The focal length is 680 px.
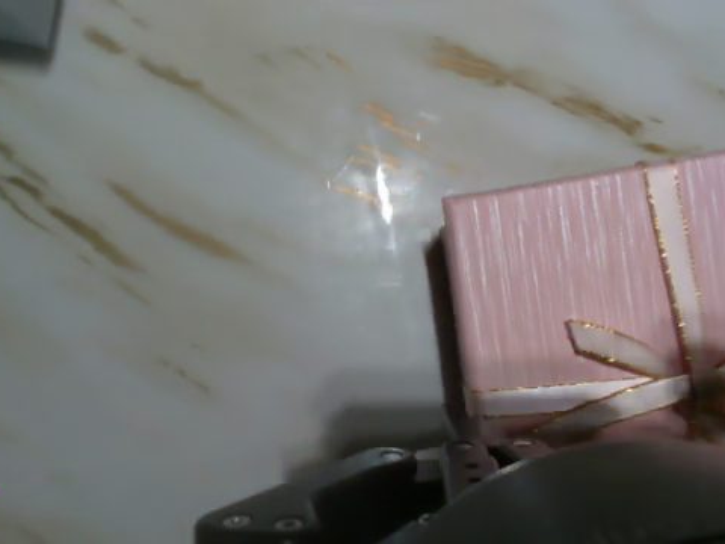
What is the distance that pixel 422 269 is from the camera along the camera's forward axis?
1.032 ft

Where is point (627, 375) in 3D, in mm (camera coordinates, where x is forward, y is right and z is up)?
(219, 84, -33)

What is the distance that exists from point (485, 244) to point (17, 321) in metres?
0.22

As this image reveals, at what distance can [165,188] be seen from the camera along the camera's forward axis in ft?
1.04

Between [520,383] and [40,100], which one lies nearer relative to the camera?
[520,383]

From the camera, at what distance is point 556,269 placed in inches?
8.81

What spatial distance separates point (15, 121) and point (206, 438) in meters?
0.17

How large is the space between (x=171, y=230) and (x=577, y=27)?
20.9 cm

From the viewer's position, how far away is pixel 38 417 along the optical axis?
0.31 m

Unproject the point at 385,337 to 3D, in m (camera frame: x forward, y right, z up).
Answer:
(0.314, 0.011, -0.030)

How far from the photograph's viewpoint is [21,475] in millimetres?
314

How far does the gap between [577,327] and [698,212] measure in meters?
0.05

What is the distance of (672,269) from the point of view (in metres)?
0.21

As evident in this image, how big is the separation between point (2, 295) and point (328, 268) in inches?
5.98

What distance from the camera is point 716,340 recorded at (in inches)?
8.36

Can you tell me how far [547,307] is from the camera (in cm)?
22.5

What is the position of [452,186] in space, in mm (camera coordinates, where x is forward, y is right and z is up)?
(315, 41, 39)

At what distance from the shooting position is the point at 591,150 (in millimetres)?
315

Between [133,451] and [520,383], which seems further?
[133,451]

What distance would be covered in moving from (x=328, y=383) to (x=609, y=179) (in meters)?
0.16
